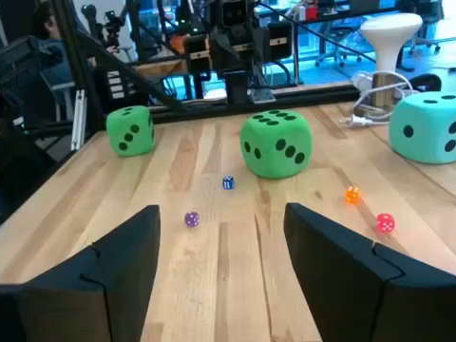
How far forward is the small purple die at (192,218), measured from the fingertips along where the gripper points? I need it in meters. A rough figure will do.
about 0.24 m
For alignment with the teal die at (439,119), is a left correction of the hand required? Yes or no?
no
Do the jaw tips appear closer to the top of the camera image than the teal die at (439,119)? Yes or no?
no
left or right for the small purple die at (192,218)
left
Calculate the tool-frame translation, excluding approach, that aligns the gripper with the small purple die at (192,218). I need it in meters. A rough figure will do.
left 0.02 m / down 0.13 m
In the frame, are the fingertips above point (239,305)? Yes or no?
yes
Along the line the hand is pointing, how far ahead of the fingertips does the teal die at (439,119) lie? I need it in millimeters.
about 290 mm
